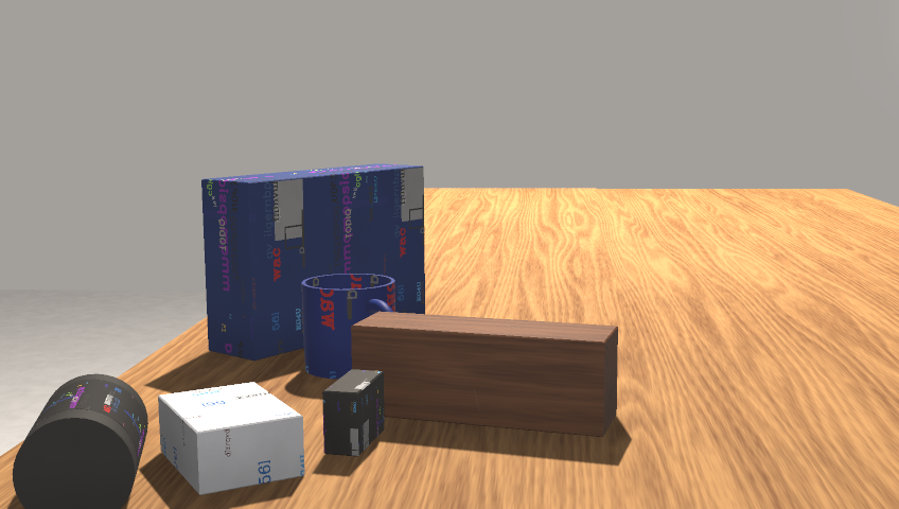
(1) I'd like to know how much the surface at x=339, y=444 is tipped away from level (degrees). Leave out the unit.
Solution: 90
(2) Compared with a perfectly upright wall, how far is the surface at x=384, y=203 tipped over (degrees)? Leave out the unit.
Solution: 0
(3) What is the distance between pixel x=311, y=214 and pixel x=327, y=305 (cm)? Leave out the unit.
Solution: 12.4
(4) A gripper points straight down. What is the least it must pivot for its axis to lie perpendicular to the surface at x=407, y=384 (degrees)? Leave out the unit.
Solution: 90
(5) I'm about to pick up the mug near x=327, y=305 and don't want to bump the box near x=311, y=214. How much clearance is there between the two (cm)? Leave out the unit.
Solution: 4.0
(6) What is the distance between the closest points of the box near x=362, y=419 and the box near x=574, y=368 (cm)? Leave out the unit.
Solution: 2.7
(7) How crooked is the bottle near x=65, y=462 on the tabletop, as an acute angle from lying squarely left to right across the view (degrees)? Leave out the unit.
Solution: 79
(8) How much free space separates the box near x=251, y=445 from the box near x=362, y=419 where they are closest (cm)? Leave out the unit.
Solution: 2.4
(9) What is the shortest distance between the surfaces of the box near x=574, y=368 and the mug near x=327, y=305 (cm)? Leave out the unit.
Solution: 1.6
